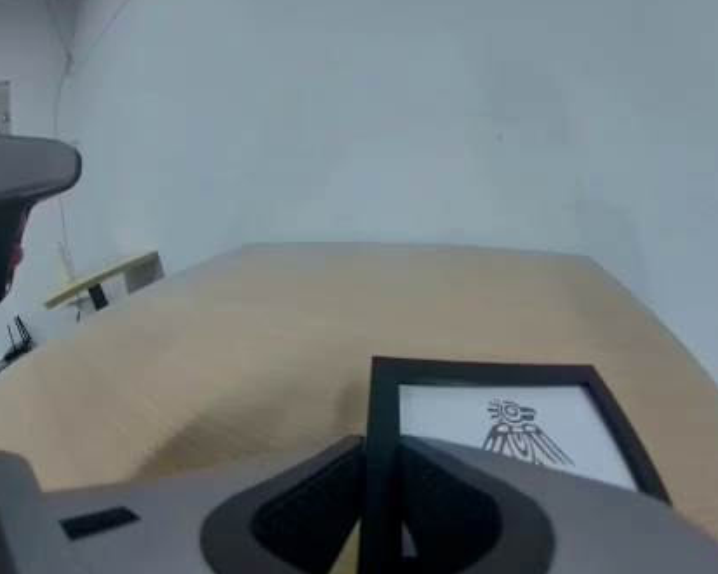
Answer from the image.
(1) Given the surface at (179, 113) and the surface at (411, 153), return the one closer to the camera.
Solution: surface at (411, 153)
(2) So how far away from us is the surface at (383, 152) in this picture (mm)?
Solution: 558
(3) What distance is there between the surface at (567, 270) and the surface at (383, 152) (mm)?
Solution: 451
(4) Which is nearer to the camera, would you say: the surface at (470, 145) or the surface at (567, 270)?
Solution: surface at (567, 270)
(5) How far is the surface at (195, 152) from me, looking through this camera (mm)?
Solution: 772
(6) What's the depth of the surface at (301, 200) in this frame (mm)?
Solution: 682
(7) Distance between the surface at (179, 113) and the surface at (411, 153) please
In mm, please.
Solution: 822
(8) If you measured straight from the surface at (195, 152) to the surface at (470, 145) with a ruler, what would you get (mm)?
Solution: 838
